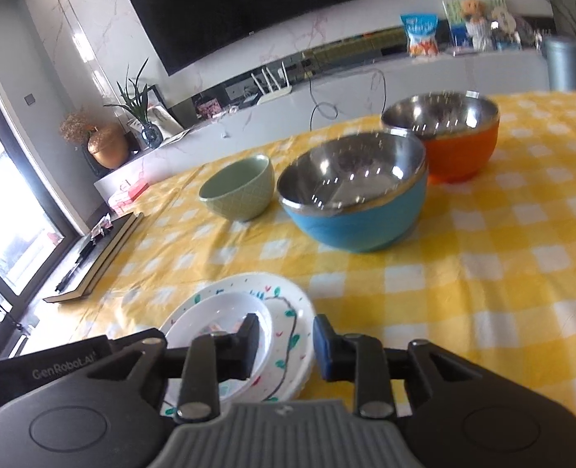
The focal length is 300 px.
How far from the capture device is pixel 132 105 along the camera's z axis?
175.1cm

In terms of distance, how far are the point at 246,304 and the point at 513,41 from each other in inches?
71.45

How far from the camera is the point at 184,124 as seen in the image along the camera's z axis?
1.955 meters

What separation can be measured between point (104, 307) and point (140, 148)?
207.5 centimetres

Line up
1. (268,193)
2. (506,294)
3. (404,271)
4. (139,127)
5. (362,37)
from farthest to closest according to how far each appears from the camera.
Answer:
(139,127)
(362,37)
(268,193)
(404,271)
(506,294)

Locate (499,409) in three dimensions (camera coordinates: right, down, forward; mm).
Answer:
(46, 37, 47)

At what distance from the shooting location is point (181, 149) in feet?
5.847

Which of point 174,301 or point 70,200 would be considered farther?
point 70,200

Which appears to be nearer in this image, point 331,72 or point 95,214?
point 331,72

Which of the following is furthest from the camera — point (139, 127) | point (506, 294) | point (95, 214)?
point (95, 214)

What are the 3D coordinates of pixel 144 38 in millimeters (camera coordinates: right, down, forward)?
(-914, -1266, 1544)

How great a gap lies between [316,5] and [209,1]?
586 millimetres

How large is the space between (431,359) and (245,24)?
1.781 metres

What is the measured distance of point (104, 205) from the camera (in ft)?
7.453

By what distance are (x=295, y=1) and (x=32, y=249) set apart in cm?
263.7

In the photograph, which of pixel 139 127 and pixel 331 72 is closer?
pixel 331 72

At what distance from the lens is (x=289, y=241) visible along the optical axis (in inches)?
12.39

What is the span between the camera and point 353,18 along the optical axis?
1.340 m

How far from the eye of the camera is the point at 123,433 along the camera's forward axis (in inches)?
1.69

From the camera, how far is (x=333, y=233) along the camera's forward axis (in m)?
0.220

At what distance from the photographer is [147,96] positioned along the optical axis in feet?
5.976

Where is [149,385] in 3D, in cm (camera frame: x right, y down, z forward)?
(-3.4, 3.7, 6.5)

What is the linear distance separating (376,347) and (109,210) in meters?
2.648
